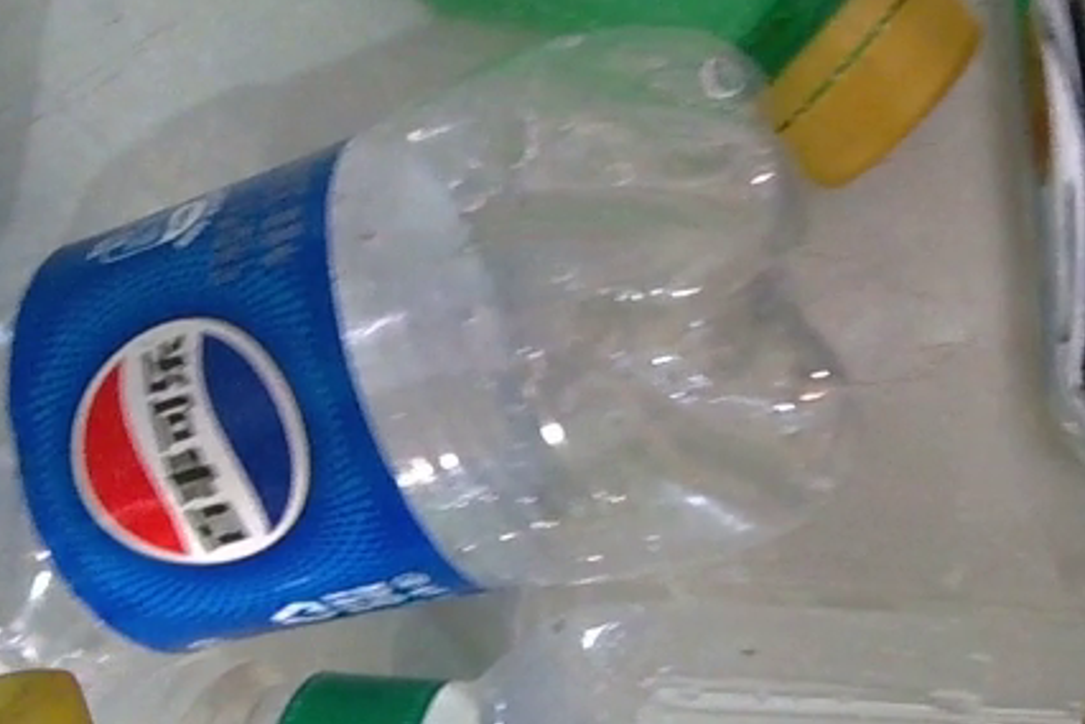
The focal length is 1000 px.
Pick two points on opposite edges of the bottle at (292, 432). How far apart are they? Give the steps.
Physical span: about 4.8 cm
Endpoints: (226, 191), (342, 614)
Span in pixels = sqrt((342 - 226)^2 + (614 - 191)^2) = 439 px
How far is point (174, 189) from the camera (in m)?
0.16
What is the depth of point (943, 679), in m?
0.15
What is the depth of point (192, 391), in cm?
10.1
